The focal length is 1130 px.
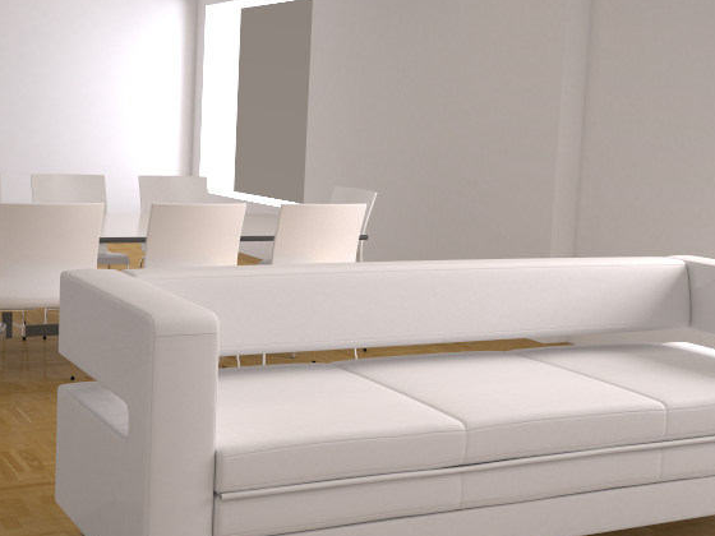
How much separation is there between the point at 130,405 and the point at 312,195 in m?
6.97

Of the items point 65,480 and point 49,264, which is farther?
point 49,264

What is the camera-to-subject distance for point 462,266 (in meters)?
3.96

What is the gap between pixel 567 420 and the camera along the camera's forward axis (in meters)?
3.39

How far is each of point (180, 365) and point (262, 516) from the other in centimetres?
47

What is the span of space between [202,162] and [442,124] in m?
4.35

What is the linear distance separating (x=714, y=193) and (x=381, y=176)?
10.00 ft

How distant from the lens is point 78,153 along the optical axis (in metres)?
11.3

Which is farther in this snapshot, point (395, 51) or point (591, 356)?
point (395, 51)

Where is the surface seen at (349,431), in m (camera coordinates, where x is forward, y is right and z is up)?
(3.02, -0.02, -0.43)

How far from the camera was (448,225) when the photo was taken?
804 centimetres

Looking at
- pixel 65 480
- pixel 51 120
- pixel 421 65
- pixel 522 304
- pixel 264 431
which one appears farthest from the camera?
pixel 51 120

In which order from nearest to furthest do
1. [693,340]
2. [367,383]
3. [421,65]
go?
[367,383]
[693,340]
[421,65]

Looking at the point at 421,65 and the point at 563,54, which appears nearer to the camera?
the point at 563,54

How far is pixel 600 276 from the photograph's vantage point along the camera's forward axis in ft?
14.0

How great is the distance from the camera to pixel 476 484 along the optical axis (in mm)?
3253

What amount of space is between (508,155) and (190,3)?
5.47 metres

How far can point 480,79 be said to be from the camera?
25.2 feet

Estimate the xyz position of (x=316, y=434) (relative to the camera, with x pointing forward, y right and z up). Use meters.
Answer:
(2.97, -0.11, -0.43)

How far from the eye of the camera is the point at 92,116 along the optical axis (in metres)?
11.4

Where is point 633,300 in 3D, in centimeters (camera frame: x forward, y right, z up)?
(433, 102, -12)

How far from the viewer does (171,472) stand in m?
2.76

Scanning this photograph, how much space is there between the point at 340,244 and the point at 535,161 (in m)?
2.07
